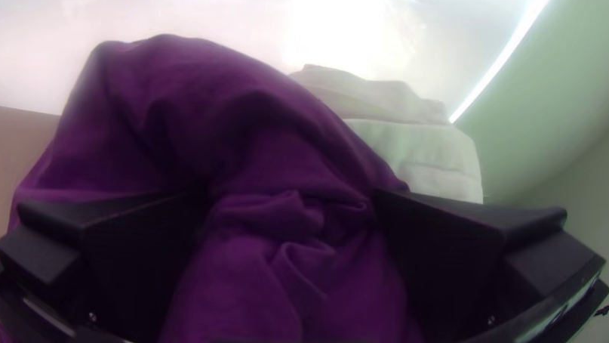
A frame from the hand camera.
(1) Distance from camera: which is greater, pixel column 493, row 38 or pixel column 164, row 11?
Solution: pixel column 493, row 38
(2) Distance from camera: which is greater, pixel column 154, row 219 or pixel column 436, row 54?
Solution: pixel column 436, row 54
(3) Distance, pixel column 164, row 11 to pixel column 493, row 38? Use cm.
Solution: 48.0 cm
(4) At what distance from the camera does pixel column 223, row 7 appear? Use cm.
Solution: 25.0 cm
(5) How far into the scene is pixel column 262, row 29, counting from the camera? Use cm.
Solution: 28.4 cm
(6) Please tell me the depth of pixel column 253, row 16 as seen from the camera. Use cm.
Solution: 26.5 cm
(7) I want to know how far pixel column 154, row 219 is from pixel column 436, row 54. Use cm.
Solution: 40.3 cm
